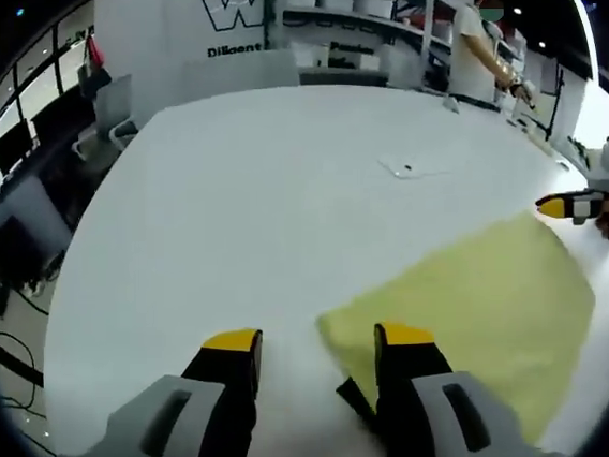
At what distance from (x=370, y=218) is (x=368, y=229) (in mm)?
16

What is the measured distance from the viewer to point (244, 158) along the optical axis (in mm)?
299

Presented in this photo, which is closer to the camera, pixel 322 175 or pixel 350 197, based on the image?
pixel 350 197

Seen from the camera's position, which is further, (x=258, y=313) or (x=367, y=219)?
(x=367, y=219)

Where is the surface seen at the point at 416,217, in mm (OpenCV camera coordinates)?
(117, -12, 217)

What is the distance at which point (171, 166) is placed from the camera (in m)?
0.292

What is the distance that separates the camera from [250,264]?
7.00 inches

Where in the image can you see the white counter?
(280, 205)

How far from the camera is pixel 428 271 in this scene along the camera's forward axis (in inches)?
6.59

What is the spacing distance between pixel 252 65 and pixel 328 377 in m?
0.926

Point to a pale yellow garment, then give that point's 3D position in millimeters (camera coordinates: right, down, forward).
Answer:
(473, 296), at (141, 57, 145)

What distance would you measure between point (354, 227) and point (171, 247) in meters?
0.173

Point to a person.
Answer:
(478, 49)

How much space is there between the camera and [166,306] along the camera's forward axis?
146 millimetres

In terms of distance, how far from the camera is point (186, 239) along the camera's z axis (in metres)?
0.194

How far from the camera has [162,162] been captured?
0.306 metres

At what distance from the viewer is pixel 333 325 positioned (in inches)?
5.55

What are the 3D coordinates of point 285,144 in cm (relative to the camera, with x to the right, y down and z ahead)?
(-2.9, -12.7, 32.8)

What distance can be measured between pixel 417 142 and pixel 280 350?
15.73 inches

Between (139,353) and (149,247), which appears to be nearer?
(139,353)
